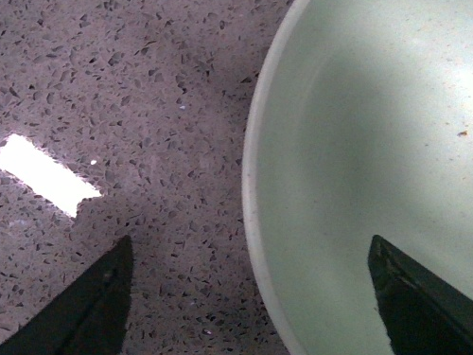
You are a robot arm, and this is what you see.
### Say the move that gets the fingers lined up with the green bowl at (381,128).
Options: left: 5 cm; up: 2 cm | right: 5 cm; up: 2 cm
right: 5 cm; up: 2 cm

### Tell me how much farther the gripper must advance to line up with the green bowl.
Options: 7 cm | 4 cm | 13 cm | 23 cm
4 cm

